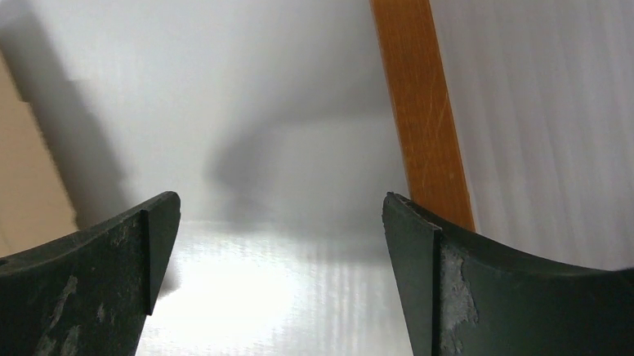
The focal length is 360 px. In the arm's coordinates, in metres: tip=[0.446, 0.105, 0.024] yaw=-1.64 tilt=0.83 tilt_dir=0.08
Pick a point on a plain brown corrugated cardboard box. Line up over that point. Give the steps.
Plain brown corrugated cardboard box: at (6, 209)
Spot straight below the gripper: (287, 197)
Error right in the image ≈ -0.149 m
Error up in the image ≈ -0.009 m
Image right, in the arm's axes = (cos(yaw), sin(yaw)) = (cos(-1.64), sin(-1.64)) = (-0.069, -0.998)
Image up, in the arm's axes = (-sin(yaw), cos(yaw)) = (0.998, -0.069)
Move = error right · image right + error up · image up = -0.149 · (-0.069, -0.998) + (-0.009) · (0.998, -0.069) = (0.001, 0.149) m
New position = tip + move = (0.446, 0.105) + (0.001, 0.149) = (0.447, 0.254) m
Distance to move = √(0.001² + 0.149²) = 0.149 m
Lined up to begin with (within 0.02 m)? 0.149 ≥ 0.02, so no
